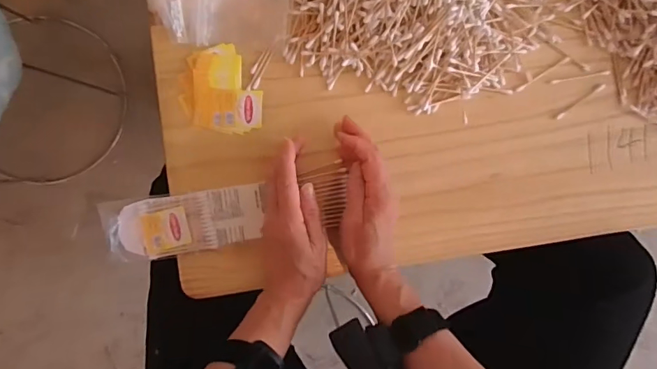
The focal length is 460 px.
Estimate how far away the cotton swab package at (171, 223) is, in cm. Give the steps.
Opposite edges: (107, 238), (263, 211)
Real span ≈ 16.4 cm
Apparent span = √((263 − 107)² + (238 − 211)²) = 158 px
Distance = focal length × real span / apparent span = 460 × 16.4 / 158 = 47.7 cm
